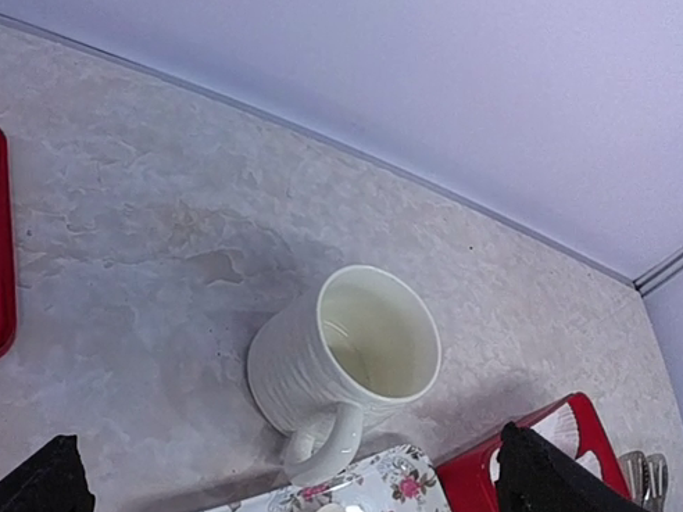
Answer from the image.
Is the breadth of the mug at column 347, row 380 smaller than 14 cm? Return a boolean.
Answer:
true
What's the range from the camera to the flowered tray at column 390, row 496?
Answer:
The depth is 0.298 m.
